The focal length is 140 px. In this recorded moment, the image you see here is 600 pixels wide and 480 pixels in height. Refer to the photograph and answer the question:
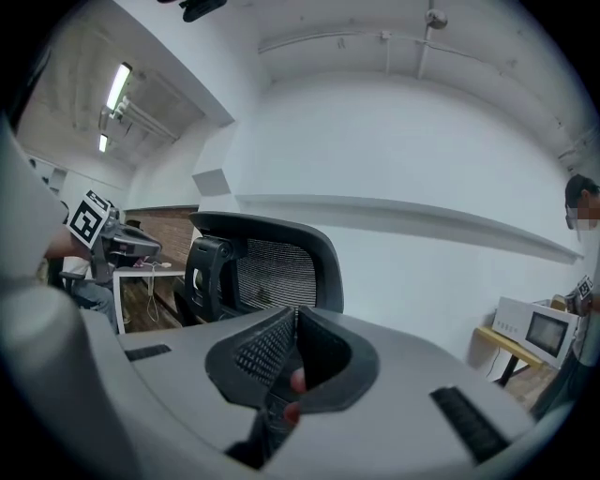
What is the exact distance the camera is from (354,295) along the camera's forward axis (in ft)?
2.979

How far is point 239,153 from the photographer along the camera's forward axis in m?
1.091

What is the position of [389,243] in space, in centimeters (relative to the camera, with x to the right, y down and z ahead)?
(62.6, 3.9, 90.4)

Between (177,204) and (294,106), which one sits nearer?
(294,106)

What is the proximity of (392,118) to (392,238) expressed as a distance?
1.027 metres

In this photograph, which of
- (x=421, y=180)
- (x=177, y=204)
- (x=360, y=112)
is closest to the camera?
(x=421, y=180)

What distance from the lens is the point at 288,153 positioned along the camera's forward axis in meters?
1.050

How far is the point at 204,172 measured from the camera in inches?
39.45

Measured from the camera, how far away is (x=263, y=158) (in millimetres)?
1109

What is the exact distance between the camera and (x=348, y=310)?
0.902 m

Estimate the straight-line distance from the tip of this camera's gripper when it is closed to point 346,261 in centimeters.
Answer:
92.3

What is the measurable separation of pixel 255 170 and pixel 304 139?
48.5 centimetres

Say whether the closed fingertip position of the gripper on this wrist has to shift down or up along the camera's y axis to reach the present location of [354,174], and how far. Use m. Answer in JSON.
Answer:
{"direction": "up", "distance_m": 0.482}

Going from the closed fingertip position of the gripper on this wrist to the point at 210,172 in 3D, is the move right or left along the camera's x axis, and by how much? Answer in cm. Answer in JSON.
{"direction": "left", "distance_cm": 73.2}

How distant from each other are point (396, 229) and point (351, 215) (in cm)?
34.5

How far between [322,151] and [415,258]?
1044 millimetres

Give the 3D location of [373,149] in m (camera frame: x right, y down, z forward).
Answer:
(0.532, -0.646, 0.871)

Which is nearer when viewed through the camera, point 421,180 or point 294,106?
point 421,180

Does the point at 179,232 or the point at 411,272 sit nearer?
the point at 411,272

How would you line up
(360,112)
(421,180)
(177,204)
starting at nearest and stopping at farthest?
(421,180) < (360,112) < (177,204)

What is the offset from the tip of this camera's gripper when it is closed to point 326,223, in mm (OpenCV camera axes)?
(200, -159, 931)

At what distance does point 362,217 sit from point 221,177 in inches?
44.83

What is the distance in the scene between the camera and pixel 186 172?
155.1 centimetres

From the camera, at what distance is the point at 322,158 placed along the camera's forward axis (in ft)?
3.163

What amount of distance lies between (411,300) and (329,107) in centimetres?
175.4

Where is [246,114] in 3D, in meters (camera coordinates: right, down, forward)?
(-0.544, -1.225, 1.095)

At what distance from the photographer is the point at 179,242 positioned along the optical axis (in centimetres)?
151.7
